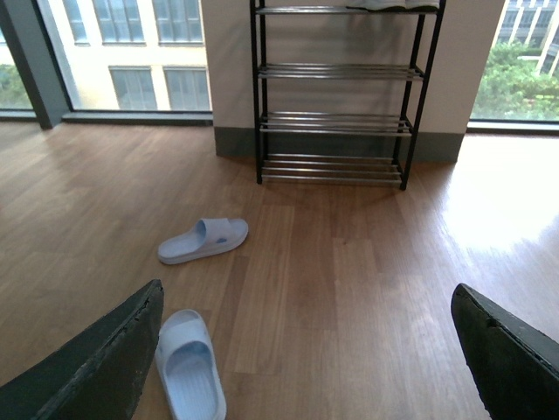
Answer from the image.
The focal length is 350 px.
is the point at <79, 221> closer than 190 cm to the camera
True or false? true
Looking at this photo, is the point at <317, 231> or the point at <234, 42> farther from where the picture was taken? the point at <234, 42>
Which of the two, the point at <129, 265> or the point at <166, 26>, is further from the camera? the point at <166, 26>
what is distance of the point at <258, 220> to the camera 102.0 cm
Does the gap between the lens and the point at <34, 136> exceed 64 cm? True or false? true
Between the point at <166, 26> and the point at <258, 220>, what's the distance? 109.0 cm
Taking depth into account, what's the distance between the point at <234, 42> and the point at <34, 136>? 109.4 cm
